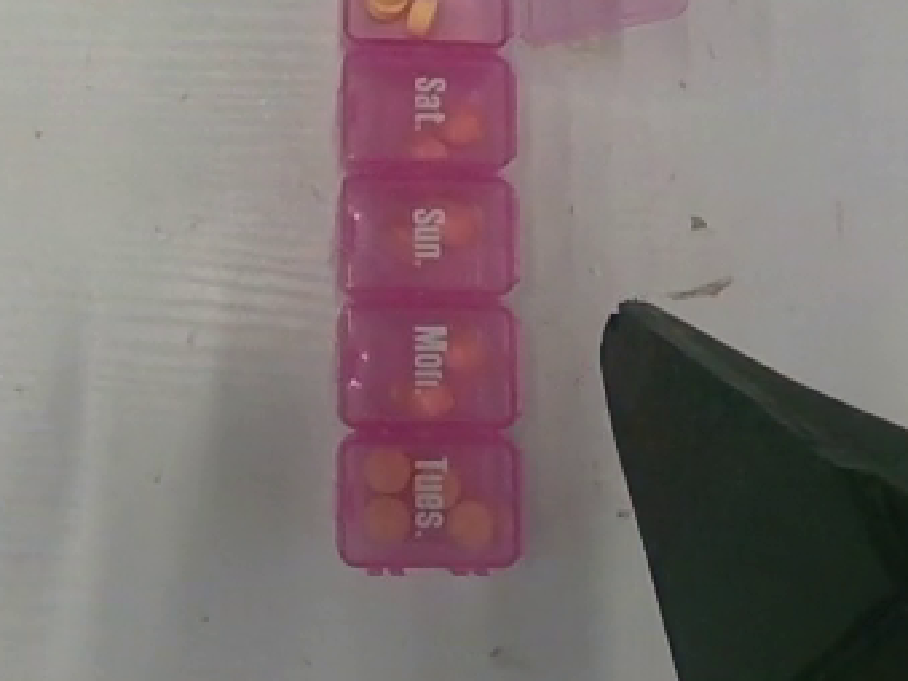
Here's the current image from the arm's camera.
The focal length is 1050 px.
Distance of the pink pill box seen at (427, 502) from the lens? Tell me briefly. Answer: The distance from the camera to the pink pill box seen at (427, 502) is 21.6 centimeters.
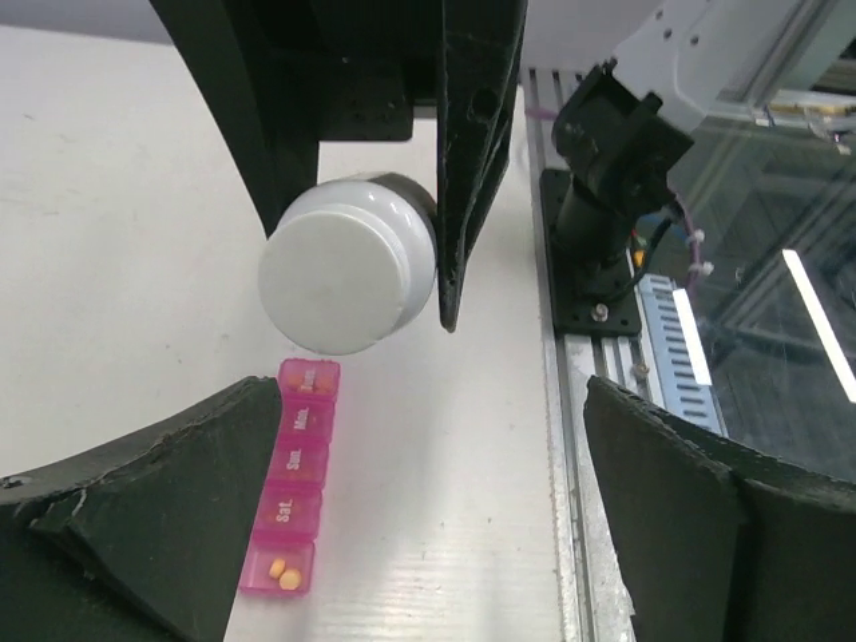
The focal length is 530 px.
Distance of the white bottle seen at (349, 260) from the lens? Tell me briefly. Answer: The distance from the camera to the white bottle seen at (349, 260) is 13.3 centimeters.
